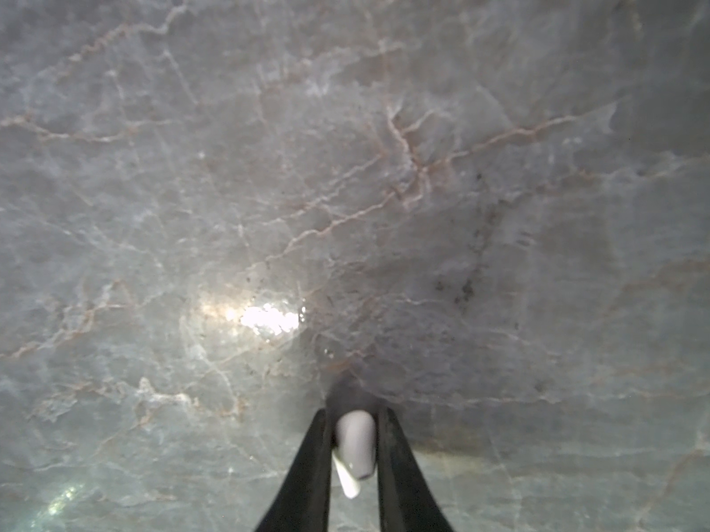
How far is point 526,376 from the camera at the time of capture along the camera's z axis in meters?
0.088

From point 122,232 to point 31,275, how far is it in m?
0.037

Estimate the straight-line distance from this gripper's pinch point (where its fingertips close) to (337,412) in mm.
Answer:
6

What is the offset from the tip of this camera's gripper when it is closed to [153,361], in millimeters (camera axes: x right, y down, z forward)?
(-65, -18, 3)

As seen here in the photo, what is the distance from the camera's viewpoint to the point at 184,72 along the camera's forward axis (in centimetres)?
7.1

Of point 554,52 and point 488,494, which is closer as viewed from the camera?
point 554,52

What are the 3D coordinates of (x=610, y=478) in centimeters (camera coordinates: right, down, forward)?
(8.0, 6.2, 9.6)

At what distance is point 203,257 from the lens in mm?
86

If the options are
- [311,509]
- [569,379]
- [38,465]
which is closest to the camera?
[311,509]

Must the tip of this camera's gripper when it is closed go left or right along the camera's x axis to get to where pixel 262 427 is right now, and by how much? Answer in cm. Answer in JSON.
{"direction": "left", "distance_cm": 3.0}

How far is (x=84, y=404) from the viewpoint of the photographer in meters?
0.107

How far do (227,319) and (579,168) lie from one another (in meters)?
0.101

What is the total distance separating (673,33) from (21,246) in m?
0.175

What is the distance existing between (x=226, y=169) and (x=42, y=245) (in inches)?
2.53

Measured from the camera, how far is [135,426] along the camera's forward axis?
108 mm

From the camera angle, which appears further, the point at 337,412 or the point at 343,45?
the point at 337,412

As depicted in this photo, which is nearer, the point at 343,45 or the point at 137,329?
the point at 343,45

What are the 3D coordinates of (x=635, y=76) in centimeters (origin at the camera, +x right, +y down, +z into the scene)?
(6.1, -3.9, 6.4)

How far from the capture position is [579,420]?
91mm

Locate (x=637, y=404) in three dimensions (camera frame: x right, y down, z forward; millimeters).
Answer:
(81, 37, 88)

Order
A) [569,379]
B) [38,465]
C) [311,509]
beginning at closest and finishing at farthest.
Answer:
1. [311,509]
2. [569,379]
3. [38,465]

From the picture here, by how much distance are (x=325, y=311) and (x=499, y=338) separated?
50mm

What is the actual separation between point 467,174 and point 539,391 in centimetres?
6.4

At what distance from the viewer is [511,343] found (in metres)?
0.085

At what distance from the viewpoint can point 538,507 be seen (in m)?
0.102

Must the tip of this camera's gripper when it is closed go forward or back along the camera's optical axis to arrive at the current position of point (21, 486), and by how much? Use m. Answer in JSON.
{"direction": "forward", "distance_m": 0.028}

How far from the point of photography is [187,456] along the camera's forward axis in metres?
0.110
